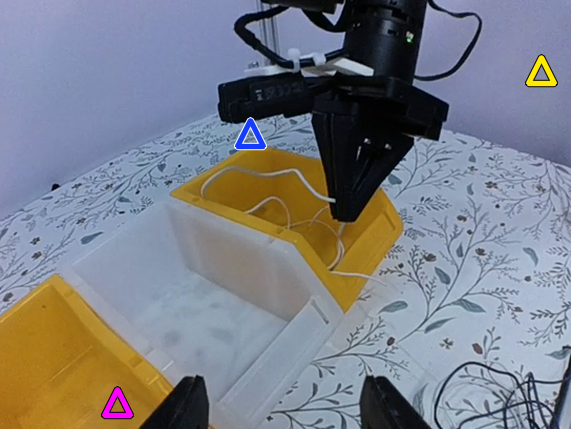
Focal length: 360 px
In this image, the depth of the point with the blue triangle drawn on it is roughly 61.8 centimetres.
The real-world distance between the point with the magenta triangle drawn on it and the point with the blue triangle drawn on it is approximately 49.1 centimetres.
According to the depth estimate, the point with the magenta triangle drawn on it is 22.3 centimetres from the camera.
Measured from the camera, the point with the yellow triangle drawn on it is 44.5 centimetres away.
